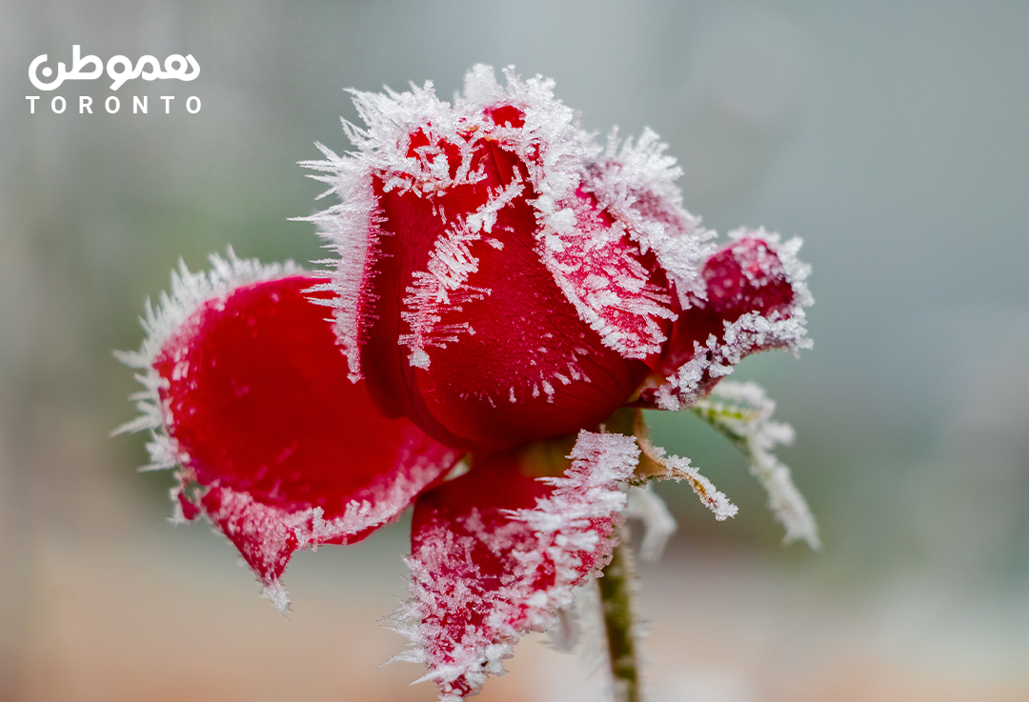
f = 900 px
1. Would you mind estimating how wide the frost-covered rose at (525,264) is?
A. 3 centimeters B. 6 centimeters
B.
